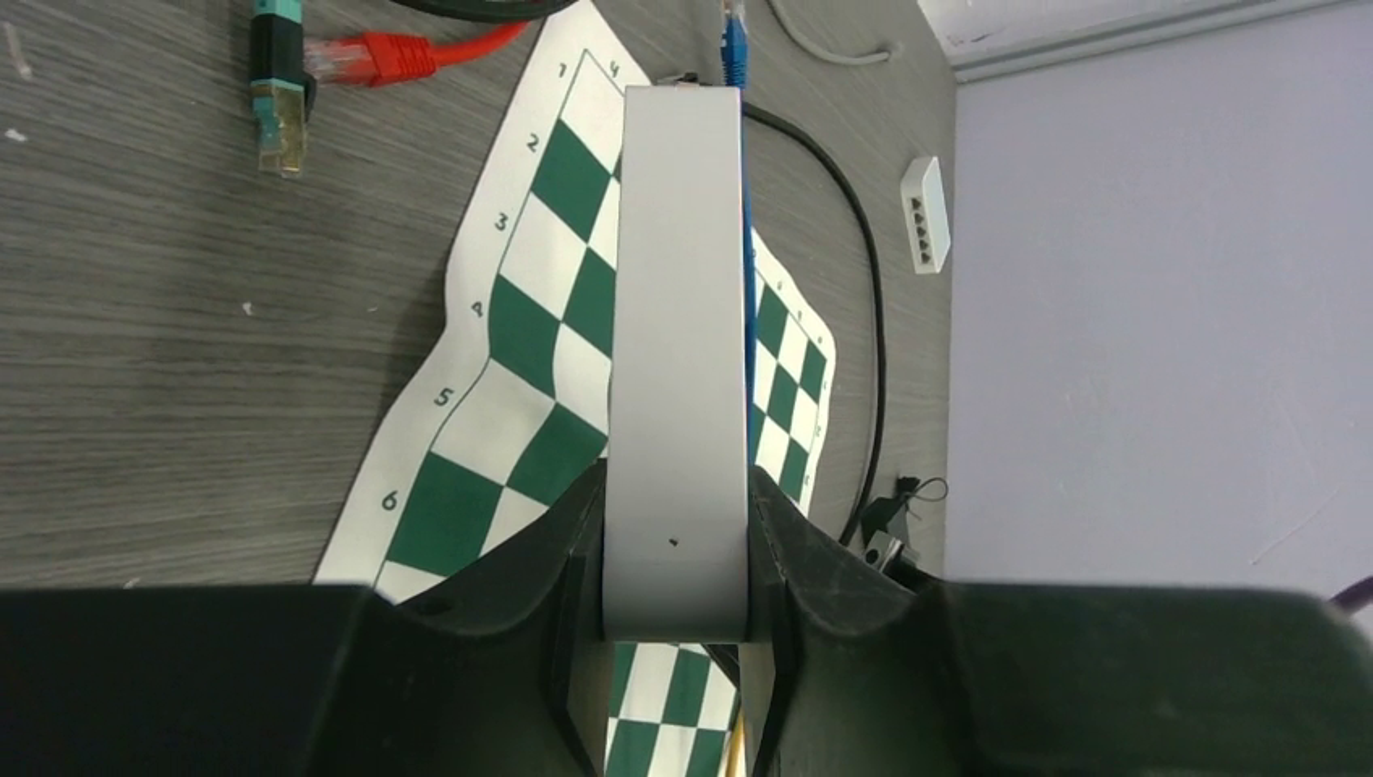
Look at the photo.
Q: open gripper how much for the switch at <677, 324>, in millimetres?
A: 22 mm.
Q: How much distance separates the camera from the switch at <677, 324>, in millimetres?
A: 122 mm.
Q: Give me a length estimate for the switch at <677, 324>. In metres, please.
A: 0.102 m.
